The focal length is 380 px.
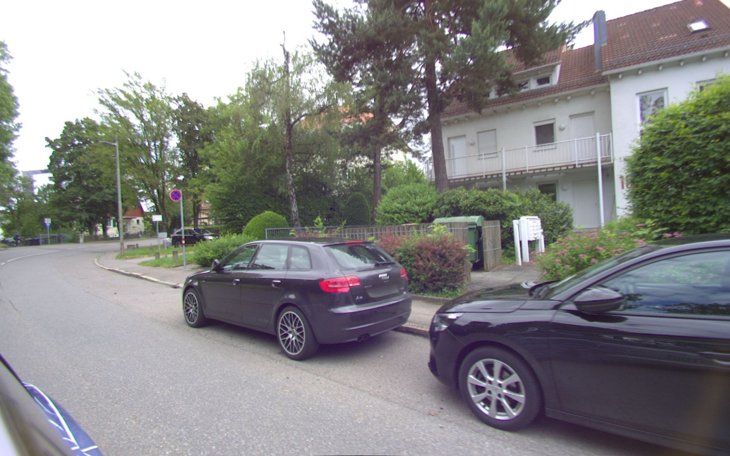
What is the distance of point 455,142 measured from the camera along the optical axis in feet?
65.1

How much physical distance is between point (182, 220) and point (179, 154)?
36002 millimetres

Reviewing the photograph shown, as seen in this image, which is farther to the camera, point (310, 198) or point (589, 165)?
point (310, 198)

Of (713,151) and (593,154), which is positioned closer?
(713,151)

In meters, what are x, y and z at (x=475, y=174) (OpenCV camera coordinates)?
(5.38, -2.38, 17.65)

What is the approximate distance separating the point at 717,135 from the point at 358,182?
87.0 ft

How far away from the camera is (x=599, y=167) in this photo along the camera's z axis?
49.3ft

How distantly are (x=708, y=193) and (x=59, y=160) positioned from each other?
62.9 meters

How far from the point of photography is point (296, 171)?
2382 cm

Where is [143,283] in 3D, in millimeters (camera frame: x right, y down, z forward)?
(-6436, 1644, 11315)

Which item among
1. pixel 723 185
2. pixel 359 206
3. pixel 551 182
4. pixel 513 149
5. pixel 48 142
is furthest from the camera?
pixel 48 142

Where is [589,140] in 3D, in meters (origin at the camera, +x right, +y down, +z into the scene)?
(10.10, -3.67, 16.63)

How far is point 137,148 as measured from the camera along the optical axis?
36.8 meters

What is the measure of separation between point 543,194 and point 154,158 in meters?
35.8

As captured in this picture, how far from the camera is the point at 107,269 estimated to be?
16612 millimetres

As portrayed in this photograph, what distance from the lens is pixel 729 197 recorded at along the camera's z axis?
509cm

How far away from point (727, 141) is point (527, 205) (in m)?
6.94

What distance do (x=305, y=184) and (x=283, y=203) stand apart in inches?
114

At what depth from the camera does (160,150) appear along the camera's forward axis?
121ft

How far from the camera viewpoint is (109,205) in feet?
184

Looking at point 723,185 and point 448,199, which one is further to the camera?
point 448,199

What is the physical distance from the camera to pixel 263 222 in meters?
16.4

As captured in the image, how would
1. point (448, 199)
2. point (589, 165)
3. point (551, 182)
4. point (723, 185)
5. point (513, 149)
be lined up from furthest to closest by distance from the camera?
point (551, 182)
point (513, 149)
point (589, 165)
point (448, 199)
point (723, 185)
